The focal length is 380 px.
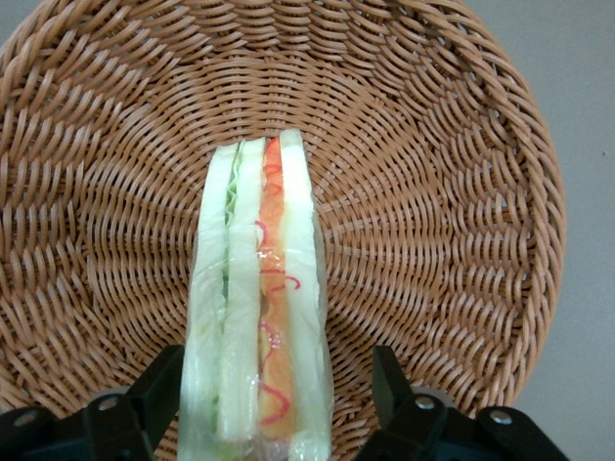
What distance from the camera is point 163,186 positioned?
8.62 inches

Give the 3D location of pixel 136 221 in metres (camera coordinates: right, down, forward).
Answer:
(-0.099, -0.005, 0.220)

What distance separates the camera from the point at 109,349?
222mm

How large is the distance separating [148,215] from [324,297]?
0.120m

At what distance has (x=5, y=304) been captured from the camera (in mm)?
192

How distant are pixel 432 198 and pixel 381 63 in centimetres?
8.0

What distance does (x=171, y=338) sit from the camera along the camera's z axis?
226 mm

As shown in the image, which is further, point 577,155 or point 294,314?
point 577,155

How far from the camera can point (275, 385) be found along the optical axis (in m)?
0.123

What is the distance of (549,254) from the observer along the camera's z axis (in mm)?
180

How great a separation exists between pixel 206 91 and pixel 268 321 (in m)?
0.143

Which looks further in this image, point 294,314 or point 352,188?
point 352,188

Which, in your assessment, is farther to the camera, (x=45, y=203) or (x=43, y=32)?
(x=45, y=203)

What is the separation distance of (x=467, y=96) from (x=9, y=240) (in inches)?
9.47

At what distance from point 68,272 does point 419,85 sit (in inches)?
8.65

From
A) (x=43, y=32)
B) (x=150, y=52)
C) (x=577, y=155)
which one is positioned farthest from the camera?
(x=577, y=155)

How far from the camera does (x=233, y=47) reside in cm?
20.7

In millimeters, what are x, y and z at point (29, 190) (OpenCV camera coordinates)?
(-144, -20, 196)

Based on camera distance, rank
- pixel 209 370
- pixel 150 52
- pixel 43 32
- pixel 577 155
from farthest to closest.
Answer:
pixel 577 155 → pixel 150 52 → pixel 43 32 → pixel 209 370

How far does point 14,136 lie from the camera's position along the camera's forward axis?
184 millimetres

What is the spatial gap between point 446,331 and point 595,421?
0.462 feet

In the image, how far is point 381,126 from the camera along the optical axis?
215 millimetres

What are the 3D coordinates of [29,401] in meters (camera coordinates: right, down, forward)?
(-0.140, 0.086, 0.190)
